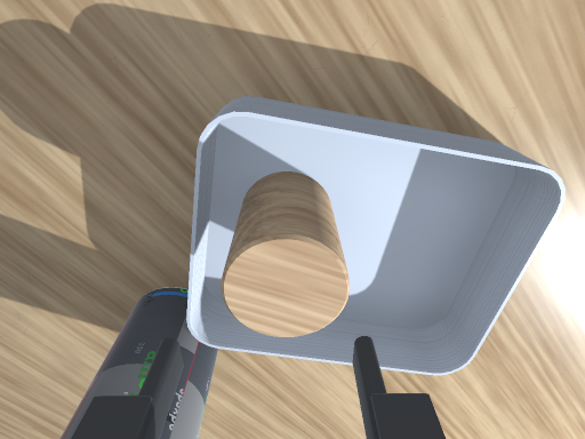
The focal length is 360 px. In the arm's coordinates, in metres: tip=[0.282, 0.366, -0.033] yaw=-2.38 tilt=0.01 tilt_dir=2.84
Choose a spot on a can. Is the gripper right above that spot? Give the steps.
Can: pixel (137, 358)
Going straight down, the gripper lands at: (271, 292)
Gap right in the image ≈ -0.076 m
Gap up in the image ≈ -0.056 m
Image right, in the arm's axes = (cos(yaw), sin(yaw)) = (cos(-2.38), sin(-2.38)) = (-0.724, -0.690)
Image up, in the arm's axes = (-sin(yaw), cos(yaw)) = (0.690, -0.724)
Move = gap right × image right + gap up × image up = -0.076 × (-0.724, -0.690) + (-0.056) × (0.690, -0.724) = (0.016, 0.093) m
Target = tip + move = (0.282, 0.366) + (0.016, 0.093) = (0.298, 0.459) m
Length of the move = √(0.016² + 0.093²) = 0.094 m
Lined up (within 0.02 m)? 0.094 ≥ 0.02, so no
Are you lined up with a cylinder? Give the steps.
Cylinder: pixel (286, 258)
Going straight down, the gripper lands at: (271, 292)
Gap right in the image ≈ 0.006 m
Gap up in the image ≈ 0.018 m
Image right, in the arm's axes = (cos(yaw), sin(yaw)) = (cos(-2.38), sin(-2.38)) = (-0.724, -0.690)
Image up, in the arm's axes = (-sin(yaw), cos(yaw)) = (0.690, -0.724)
Move = gap right × image right + gap up × image up = 0.006 × (-0.724, -0.690) + 0.018 × (0.690, -0.724) = (0.008, -0.017) m
Target = tip + move = (0.282, 0.366) + (0.008, -0.017) = (0.290, 0.349) m
Length of the move = √(0.008² + (-0.017)²) = 0.019 m
Lined up (within 0.02 m)? 0.019 < 0.02, so yes
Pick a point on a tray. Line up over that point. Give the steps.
Tray: pixel (393, 226)
Going straight down, the gripper lands at: (271, 292)
Gap right in the image ≈ 0.075 m
Gap up in the image ≈ -0.011 m, after correcting for the viewing angle (in raw pixels, the point is above the landing spot)
Image right, in the arm's axes = (cos(yaw), sin(yaw)) = (cos(-2.38), sin(-2.38)) = (-0.724, -0.690)
Image up, in the arm's axes = (-sin(yaw), cos(yaw)) = (0.690, -0.724)
Move = gap right × image right + gap up × image up = 0.075 × (-0.724, -0.690) + (-0.011) × (0.690, -0.724) = (-0.062, -0.044) m
Target = tip + move = (0.282, 0.366) + (-0.062, -0.044) = (0.220, 0.322) m
Length of the move = √((-0.062)² + (-0.044)²) = 0.076 m
Lined up to begin with (within 0.02 m)? 0.076 ≥ 0.02, so no
